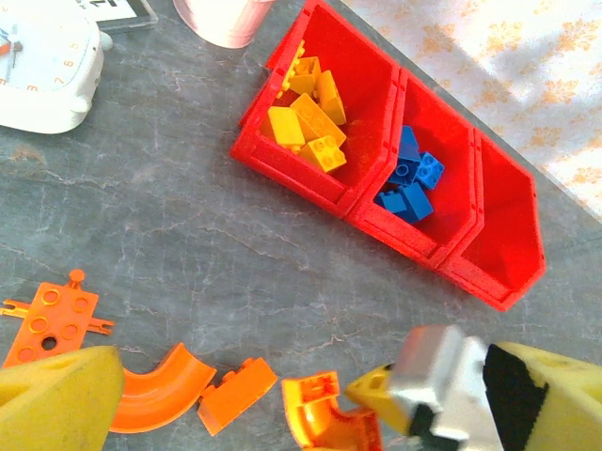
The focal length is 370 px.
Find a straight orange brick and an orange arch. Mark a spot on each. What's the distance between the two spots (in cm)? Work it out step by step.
Straight orange brick: at (241, 389), depth ≈ 24.3 cm
Orange arch: at (157, 396), depth ≈ 22.8 cm
Offset in the image plane ≈ 5.0 cm
Depth offset = 24.3 − 22.8 = 1.5 cm
Distance = √(offset in the image plane² + depth offset²) = √(5.0² + 1.5²) = 5.2 cm
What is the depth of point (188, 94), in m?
0.334
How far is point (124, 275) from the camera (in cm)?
25.5
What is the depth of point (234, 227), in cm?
31.3
